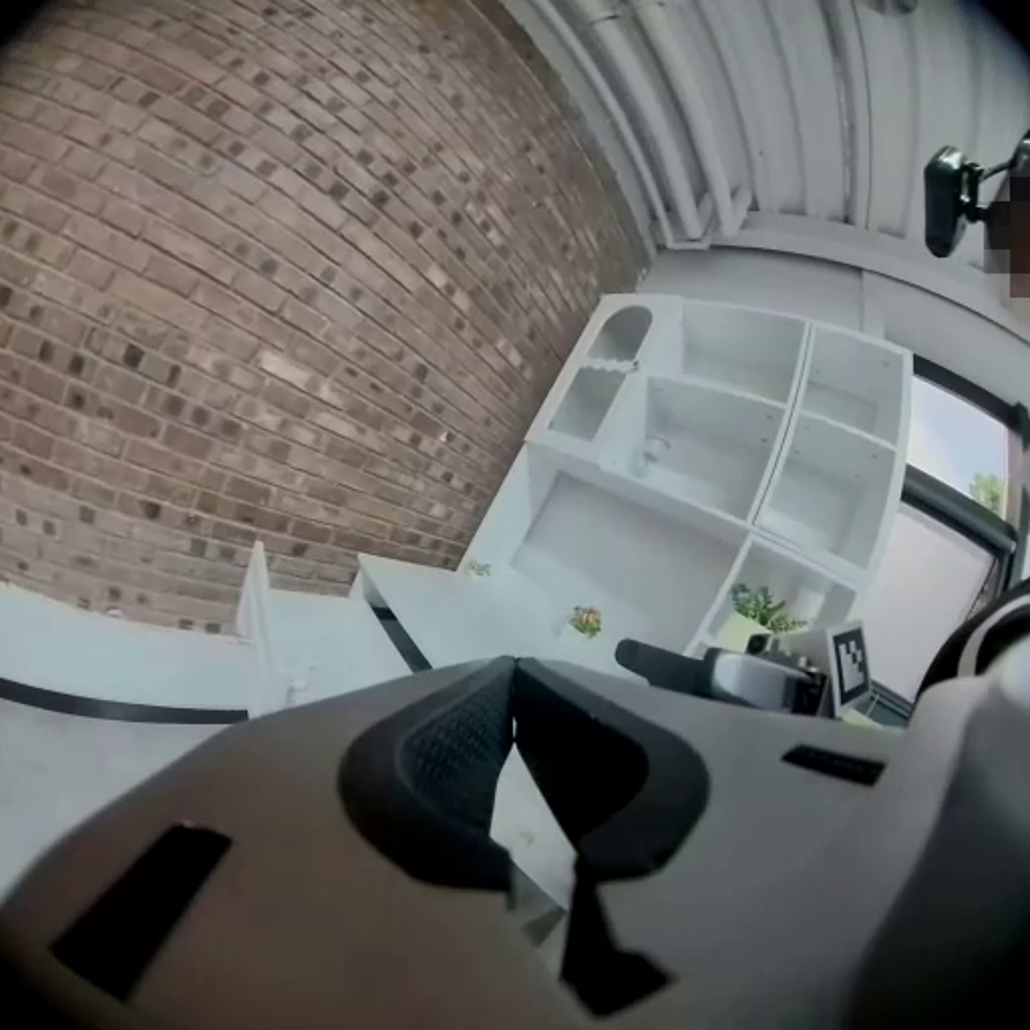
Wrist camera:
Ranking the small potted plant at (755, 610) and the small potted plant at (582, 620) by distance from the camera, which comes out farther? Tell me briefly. That's the small potted plant at (582, 620).
